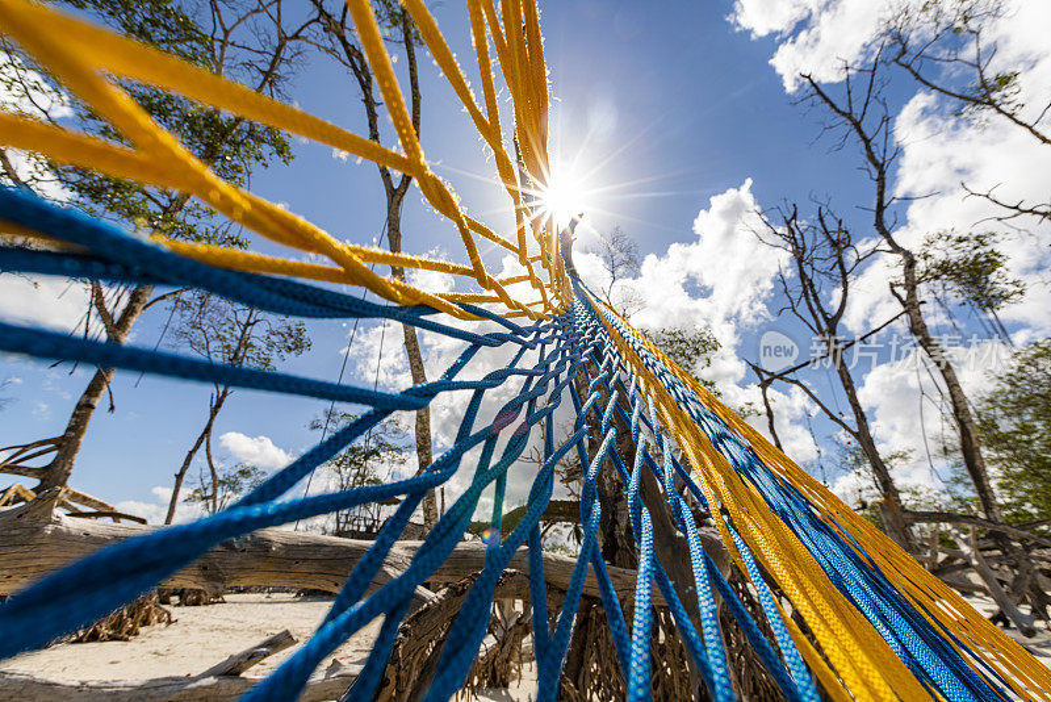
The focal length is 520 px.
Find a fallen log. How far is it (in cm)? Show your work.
Position in the image: (251, 656)
Endpoints: (200, 676), (294, 636)
Span in the image = √((294 − 200)² + (676 − 636)²) = 102 px
True span ≈ 47.2 cm
Depth = focal length × true span ÷ span in the image = 520 × 47.2 ÷ 102 = 240.6 cm
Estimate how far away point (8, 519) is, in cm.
199.9
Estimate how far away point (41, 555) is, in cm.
200.8
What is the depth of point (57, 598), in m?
1.117
